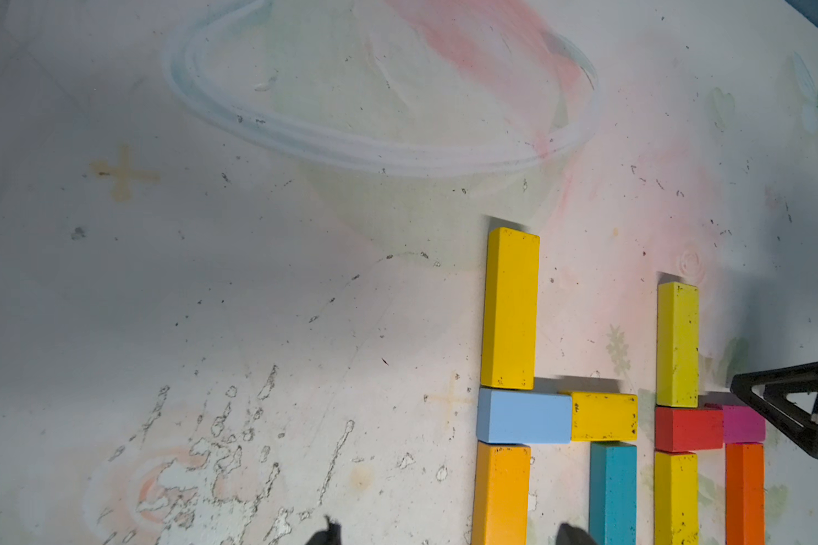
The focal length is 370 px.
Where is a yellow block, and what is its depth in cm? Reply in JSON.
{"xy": [509, 330], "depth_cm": 21.9}
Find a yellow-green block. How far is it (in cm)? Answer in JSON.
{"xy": [674, 465], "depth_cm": 27.1}
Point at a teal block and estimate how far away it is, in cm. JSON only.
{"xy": [611, 474], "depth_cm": 24.7}
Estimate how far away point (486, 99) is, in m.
0.238
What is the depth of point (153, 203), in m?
0.166
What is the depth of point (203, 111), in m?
0.175
